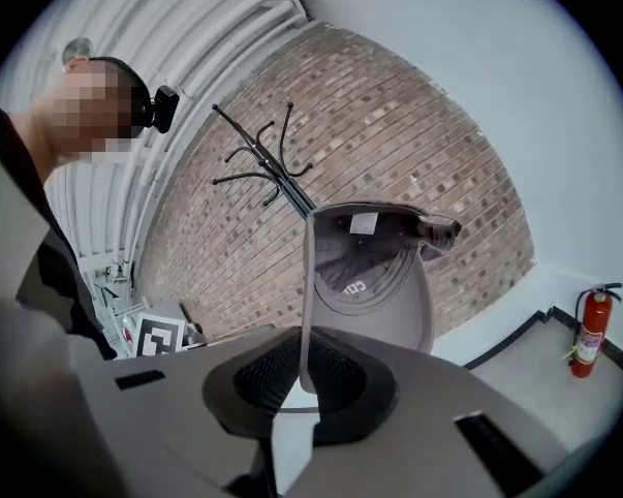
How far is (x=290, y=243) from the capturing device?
85.8 cm

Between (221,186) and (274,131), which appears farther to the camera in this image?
(221,186)

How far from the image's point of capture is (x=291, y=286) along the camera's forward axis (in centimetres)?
89.5

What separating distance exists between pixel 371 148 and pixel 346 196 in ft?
0.909

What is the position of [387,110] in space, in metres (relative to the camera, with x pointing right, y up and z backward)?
(0.398, 0.708, -0.593)

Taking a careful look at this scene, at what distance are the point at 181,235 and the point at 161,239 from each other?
0.512 meters

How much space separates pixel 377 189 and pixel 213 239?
1.131 meters

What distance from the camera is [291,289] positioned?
2.945ft

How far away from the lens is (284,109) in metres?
0.753

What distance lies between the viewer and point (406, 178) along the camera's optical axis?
0.633 m

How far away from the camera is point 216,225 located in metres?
1.020

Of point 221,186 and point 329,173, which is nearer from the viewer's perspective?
point 329,173

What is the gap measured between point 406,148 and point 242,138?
3.263ft

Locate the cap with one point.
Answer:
(376,279)

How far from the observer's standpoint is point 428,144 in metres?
0.568

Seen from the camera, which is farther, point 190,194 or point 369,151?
point 190,194

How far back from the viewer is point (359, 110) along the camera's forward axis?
638mm

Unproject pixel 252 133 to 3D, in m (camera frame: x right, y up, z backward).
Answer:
(-0.379, 0.752, -0.836)
